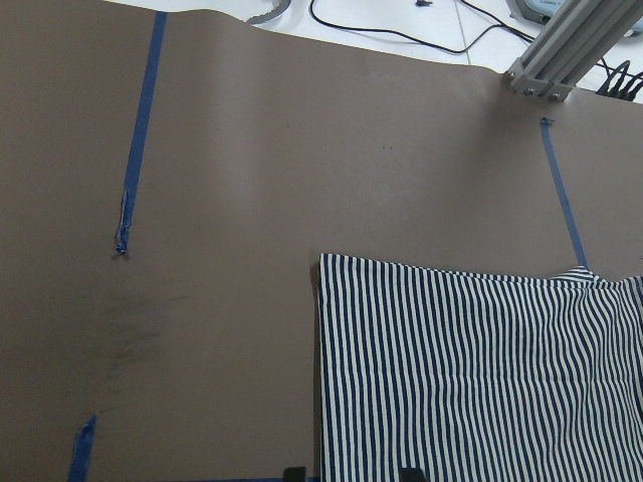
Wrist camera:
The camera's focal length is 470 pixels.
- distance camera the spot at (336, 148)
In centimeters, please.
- 42.2 cm
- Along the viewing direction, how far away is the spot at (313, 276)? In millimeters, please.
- 361 mm
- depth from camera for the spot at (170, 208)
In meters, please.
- 0.356 m
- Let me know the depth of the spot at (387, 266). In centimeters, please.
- 37.7 cm
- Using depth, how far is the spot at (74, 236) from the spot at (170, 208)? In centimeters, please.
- 6.8 cm
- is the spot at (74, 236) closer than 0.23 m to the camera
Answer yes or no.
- no
